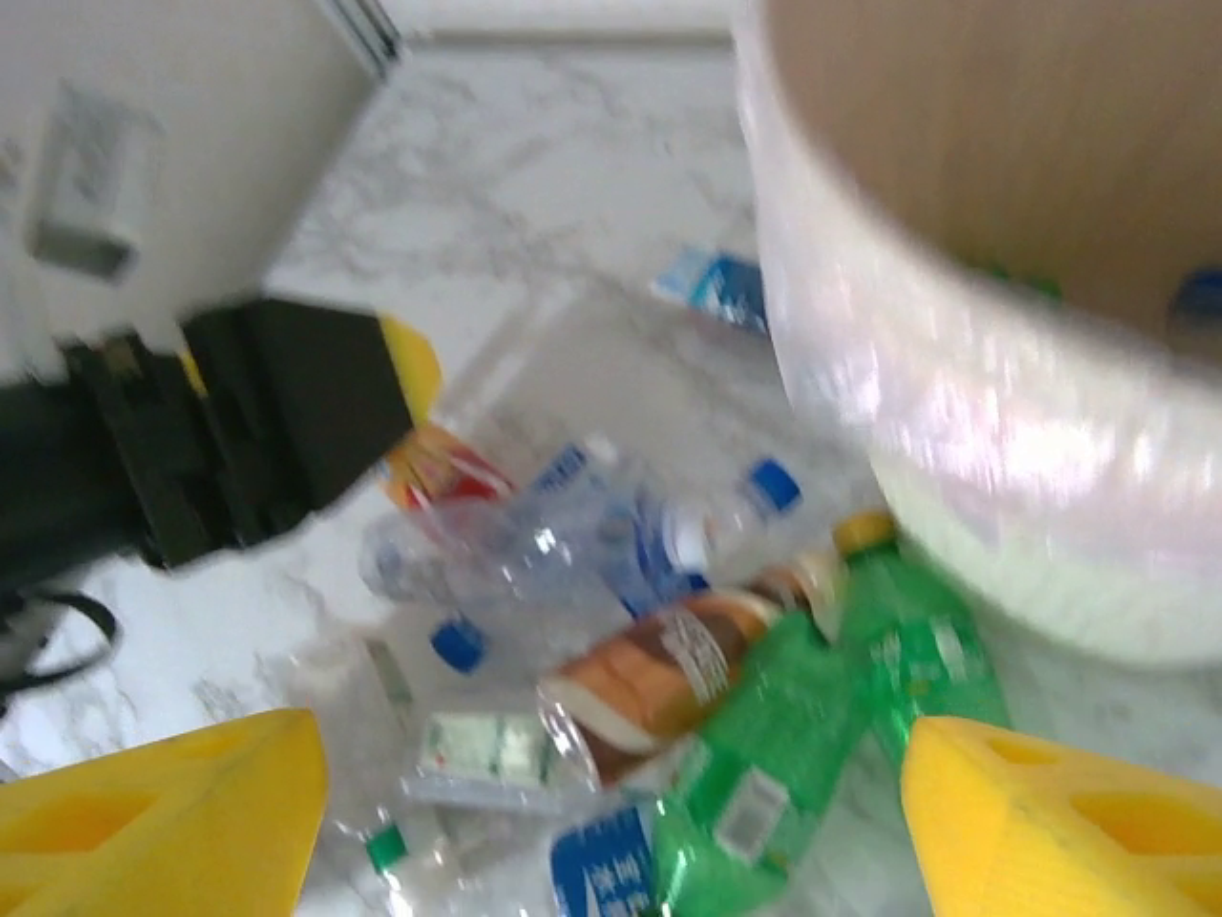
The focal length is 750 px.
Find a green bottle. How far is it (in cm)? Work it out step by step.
Location: (739, 812)
Endpoints: (696, 744), (822, 814)
Size in the image = √((822 − 696)² + (814 − 744)²) = 144 px
Actual size ≈ 5.6 cm
Distance from the camera = focal length × actual size / size in the image = 750 × 5.6 / 144 = 29.2 cm
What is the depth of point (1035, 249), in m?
0.387
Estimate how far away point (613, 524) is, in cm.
35.0
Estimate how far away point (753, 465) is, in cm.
45.1
